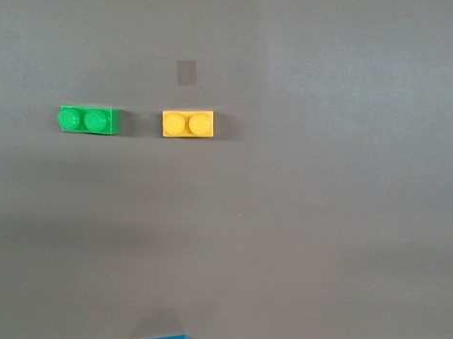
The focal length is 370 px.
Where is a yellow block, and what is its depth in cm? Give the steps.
Pixel: (179, 123)
Edges: (163, 122), (213, 124)
Size in pixels = sqrt((213 - 163)**2 + (124 - 122)**2) = 50 px
Real size ~ 6.0 cm
Depth = focal length * real size / size in pixels = 370 * 6.0 / 50 = 44.4 cm
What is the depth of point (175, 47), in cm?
47.2
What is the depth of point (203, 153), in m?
0.505
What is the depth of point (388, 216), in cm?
52.4
